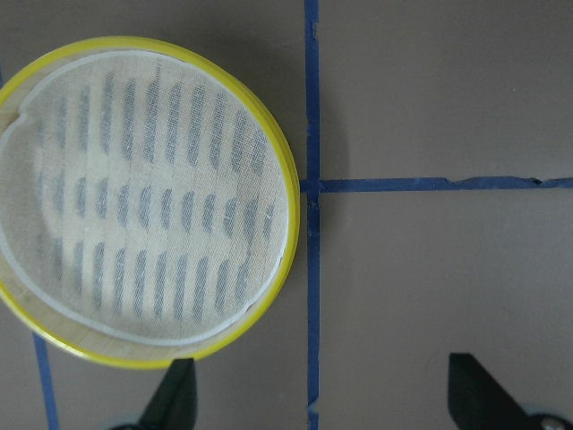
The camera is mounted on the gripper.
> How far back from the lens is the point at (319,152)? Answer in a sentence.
The point at (319,152) appears at a camera distance of 12.6 in.
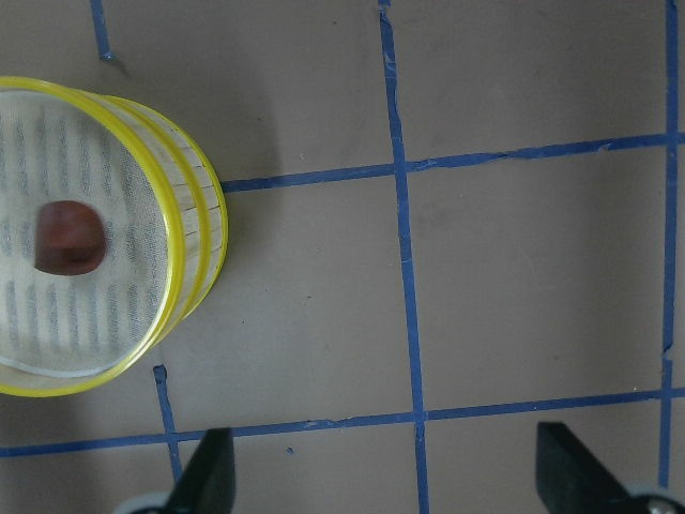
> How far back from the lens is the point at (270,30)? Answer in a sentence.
The point at (270,30) appears at a camera distance of 16.6 in.
